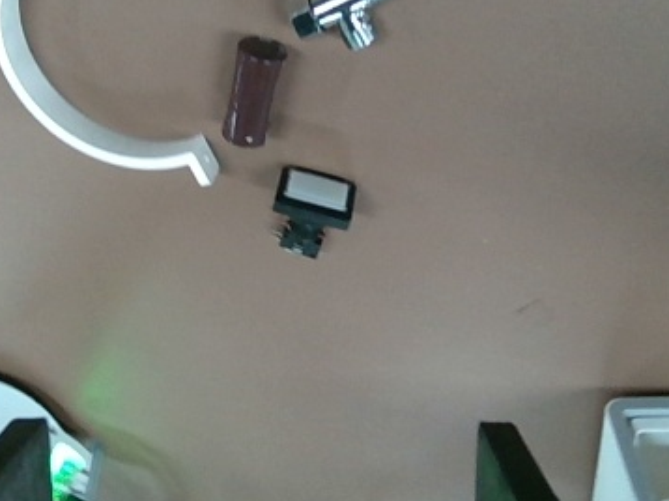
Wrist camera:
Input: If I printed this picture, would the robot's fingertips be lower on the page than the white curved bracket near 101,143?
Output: yes
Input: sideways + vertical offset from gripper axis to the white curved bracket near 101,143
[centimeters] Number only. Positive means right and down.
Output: -12.3, -6.4
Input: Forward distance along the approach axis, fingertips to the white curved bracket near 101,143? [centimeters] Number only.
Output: 30.7
